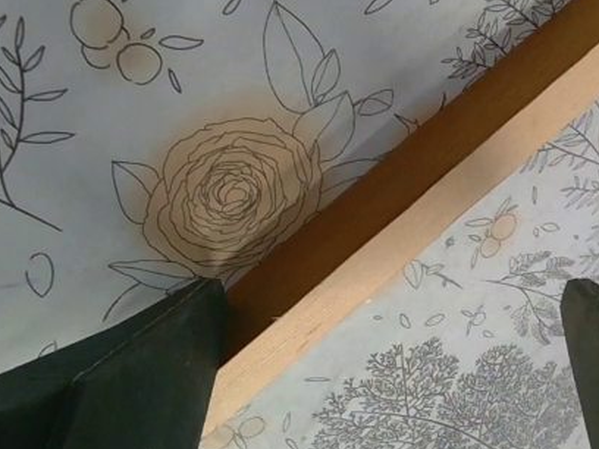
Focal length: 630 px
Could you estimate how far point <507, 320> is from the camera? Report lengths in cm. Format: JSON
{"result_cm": 22}
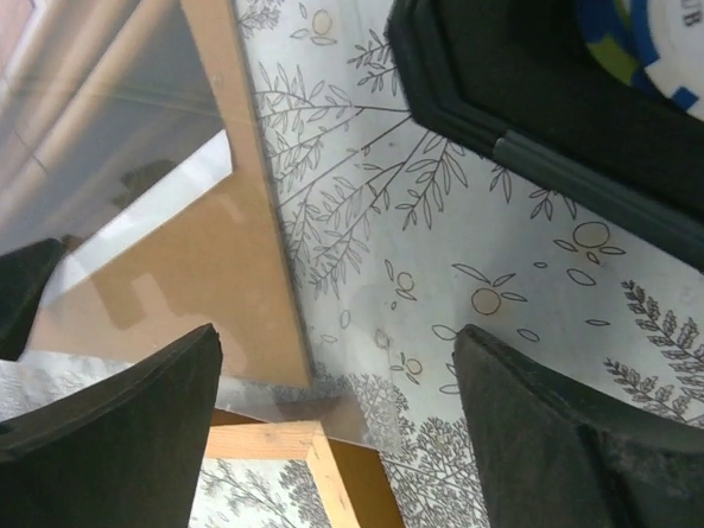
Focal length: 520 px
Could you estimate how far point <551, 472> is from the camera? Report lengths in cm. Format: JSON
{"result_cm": 8}
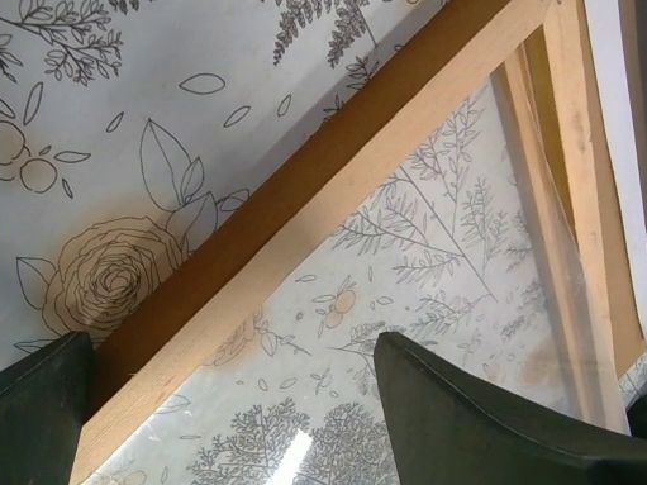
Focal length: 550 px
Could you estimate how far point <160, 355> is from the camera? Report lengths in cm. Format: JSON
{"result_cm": 14}
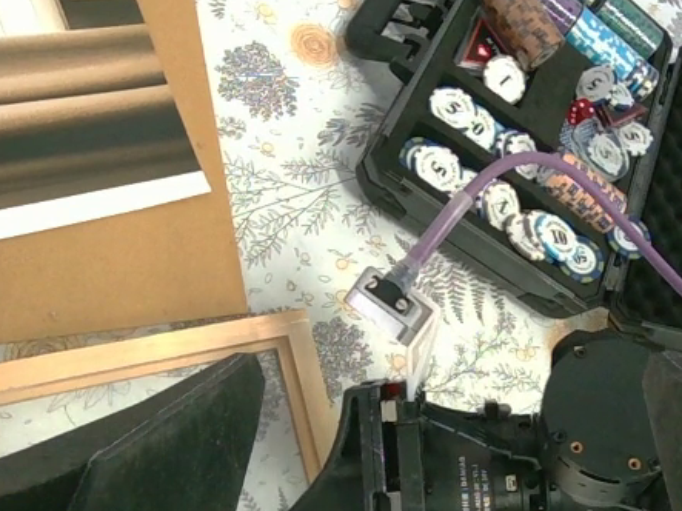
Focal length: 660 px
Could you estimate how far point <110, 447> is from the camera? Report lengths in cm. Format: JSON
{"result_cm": 10}
